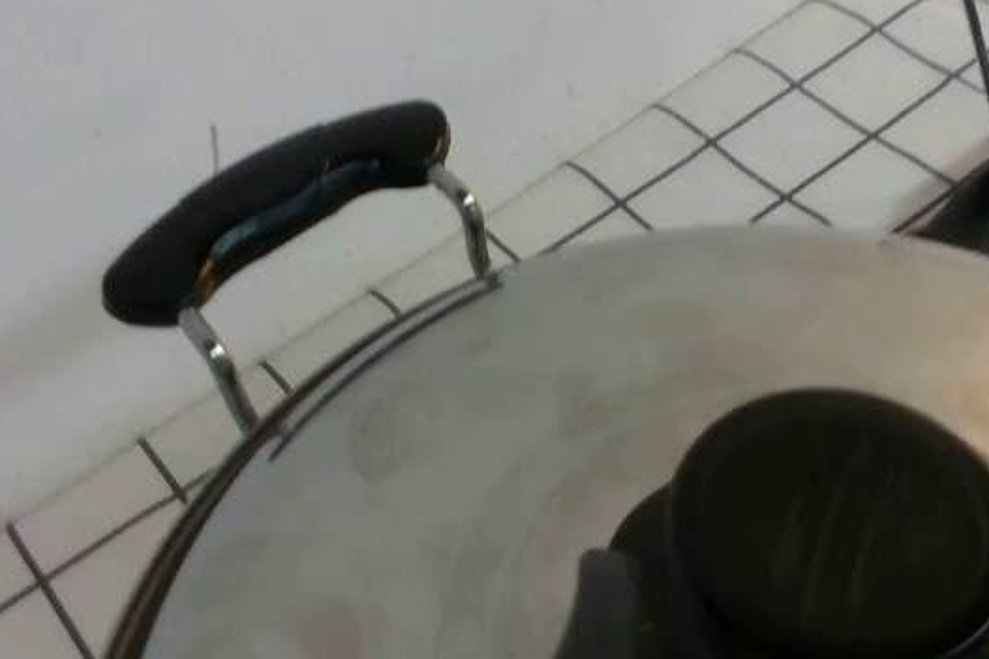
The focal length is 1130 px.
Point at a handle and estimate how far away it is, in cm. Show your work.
Location: (282, 190)
Edge pixels: (103, 301), (441, 112)
Apparent span = sqrt((441 - 103)^2 + (301 - 112)^2) = 387 px
Real span ≈ 9.1 cm
Distance = focal length * real span / apparent span = 1130 * 9.1 / 387 = 26.6 cm
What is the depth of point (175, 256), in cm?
24.9
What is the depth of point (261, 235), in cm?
25.7
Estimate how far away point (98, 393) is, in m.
0.404
